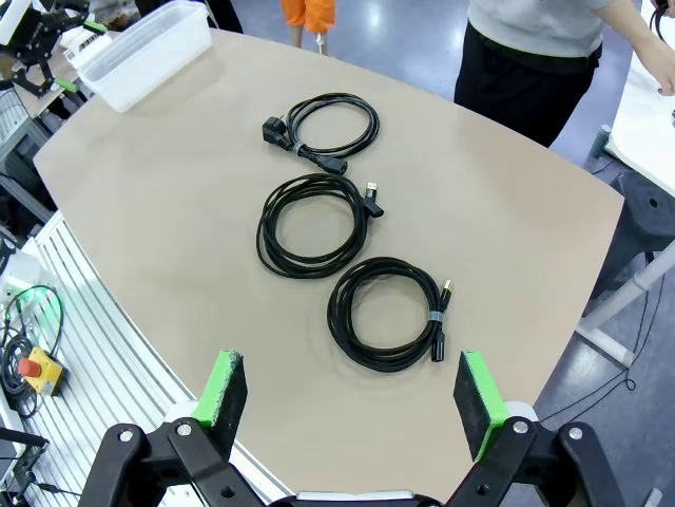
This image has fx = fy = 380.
Operator: Which one is less deep in the scene, the surface at (127, 320) or the plug coil at (372, 125)?
Robot: plug coil at (372, 125)
Operator: Is the surface at (342, 453) more than 80 cm from where the picture was taken?
Robot: no
Operator: Where along the depth axis is the surface at (271, 442), counting from the camera in centimeters? Digits only.
Robot: 40.4
Operator: Please verify whether the lens is less than 40 cm from the surface at (555, 79).
Robot: no
